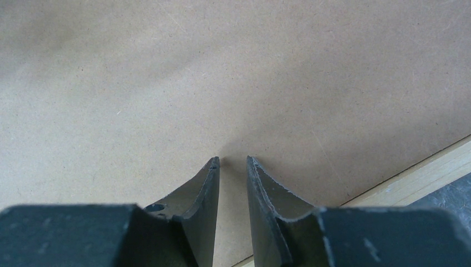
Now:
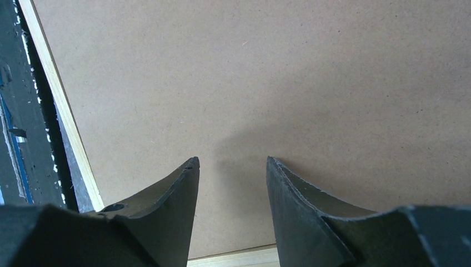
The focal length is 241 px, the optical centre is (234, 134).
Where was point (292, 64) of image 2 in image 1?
[164, 126]
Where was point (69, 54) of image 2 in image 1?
out of view
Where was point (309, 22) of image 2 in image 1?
[169, 89]
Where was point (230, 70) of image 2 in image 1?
[111, 138]
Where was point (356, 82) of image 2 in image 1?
[217, 133]
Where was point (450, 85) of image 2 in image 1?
[281, 126]
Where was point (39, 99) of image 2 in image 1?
out of view
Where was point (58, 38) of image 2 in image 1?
out of view
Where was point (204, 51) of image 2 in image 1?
[82, 124]
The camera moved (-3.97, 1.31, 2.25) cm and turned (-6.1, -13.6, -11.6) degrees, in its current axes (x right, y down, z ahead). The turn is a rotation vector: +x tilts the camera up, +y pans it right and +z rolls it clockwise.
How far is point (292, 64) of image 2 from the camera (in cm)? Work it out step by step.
In image 1: (164, 126)
Lens distortion: small
Without the rotation = (164, 126) rotated by (6.1, 13.6, 11.6) degrees = (228, 93)
Parallax in x = 228 − 292 = -64 px
Pixels from centre = 228 − 234 = -6 px
Depth = (focal length × move right − pixels from centre × move ahead) ÷ parallax = (241 × (-3.97) − (-6) × 2.25) ÷ (-64) = (-956.77 − (-13.5)) ÷ (-64) = -943.27 ÷ (-64) = 14.7 cm
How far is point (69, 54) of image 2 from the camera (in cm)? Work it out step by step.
In image 1: out of view, so can't triangulate
Depth by eye ≈ 21.4 cm
